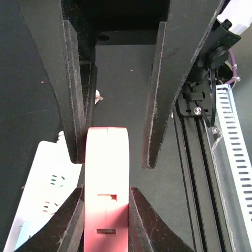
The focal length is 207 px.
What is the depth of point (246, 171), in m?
0.38
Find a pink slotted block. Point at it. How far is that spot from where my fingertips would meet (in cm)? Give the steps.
Where the fingertips would meet: pixel (106, 198), depth ≈ 9.6 cm
Pink slotted block: pixel (107, 157), depth ≈ 8.0 cm
Forward = object depth - fingertip depth = 8.0 - 9.6 = -1.6 cm
Right of the fingertips ≈ 0.0 cm
Down from the fingertips ≈ -2.1 cm
Straight-line distance = √(forward² + right² + down²) = √((-1.6)² + 0.0² + (-2.1)²) = 2.6 cm
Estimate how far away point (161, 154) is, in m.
0.39
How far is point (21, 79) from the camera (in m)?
0.44
